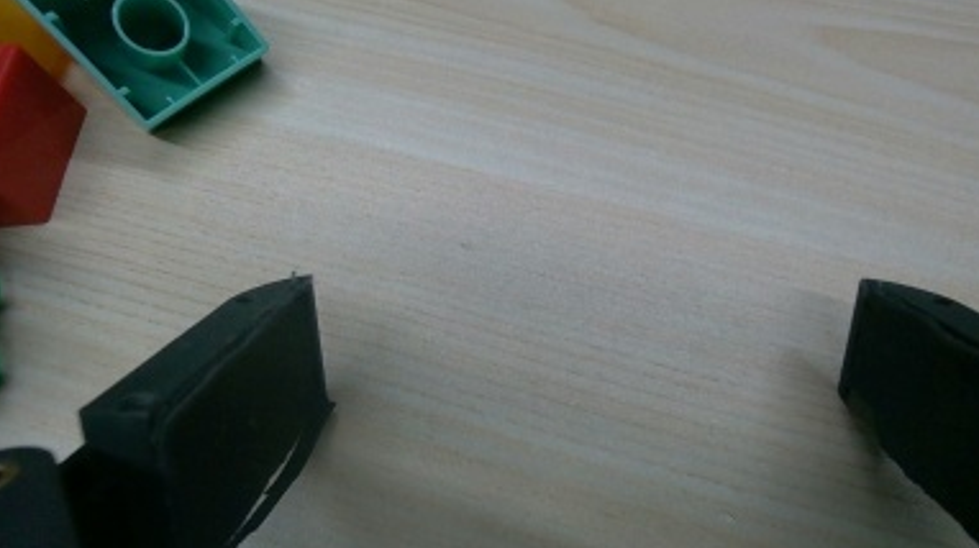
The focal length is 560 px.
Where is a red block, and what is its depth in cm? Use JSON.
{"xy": [37, 113], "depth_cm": 11.4}
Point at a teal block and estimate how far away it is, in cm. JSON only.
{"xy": [139, 11], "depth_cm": 11.5}
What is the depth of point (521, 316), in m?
0.105
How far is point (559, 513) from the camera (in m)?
0.089
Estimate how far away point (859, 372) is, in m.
0.083
